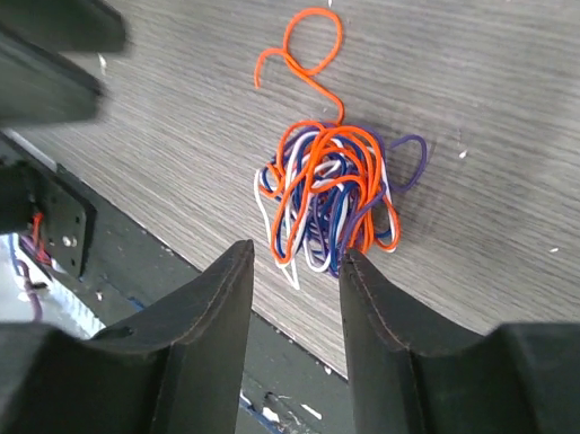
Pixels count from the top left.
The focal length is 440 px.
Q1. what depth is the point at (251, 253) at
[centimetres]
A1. 14.0 centimetres

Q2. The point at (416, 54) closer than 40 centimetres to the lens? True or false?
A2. True

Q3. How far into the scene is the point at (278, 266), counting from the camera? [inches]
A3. 9.7 inches

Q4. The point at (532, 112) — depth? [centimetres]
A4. 15.8 centimetres

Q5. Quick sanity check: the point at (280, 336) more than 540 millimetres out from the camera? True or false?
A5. False

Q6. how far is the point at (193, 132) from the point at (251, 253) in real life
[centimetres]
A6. 15.4 centimetres

